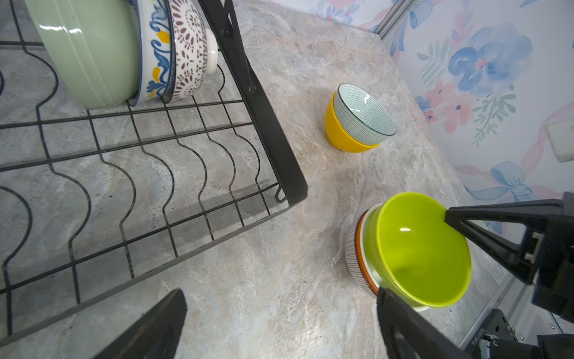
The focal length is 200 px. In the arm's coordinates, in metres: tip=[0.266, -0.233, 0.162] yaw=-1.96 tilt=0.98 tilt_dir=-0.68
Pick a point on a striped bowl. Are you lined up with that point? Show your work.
Striped bowl: pixel (353, 251)
Where the gripper would land if lowered straight down: (228, 290)
Error right in the picture ≈ 0.129 m
Error up in the picture ≈ 0.038 m
Picture right, in the arm's axes = (cos(yaw), sin(yaw)) = (cos(-1.96), sin(-1.96)) = (-0.379, -0.925)
Picture up, in the arm's axes = (-sin(yaw), cos(yaw)) = (0.925, -0.379)
Move = error right * picture right + error up * picture up = 0.129 * (-0.379, -0.925) + 0.038 * (0.925, -0.379) = (-0.014, -0.134) m
New position = tip + move = (0.266, -0.233) + (-0.014, -0.134) = (0.252, -0.367) m
Length of the move = sqrt((-0.014)^2 + (-0.134)^2) = 0.135 m
Lined up (within 0.02 m)? 0.135 >= 0.02, so no
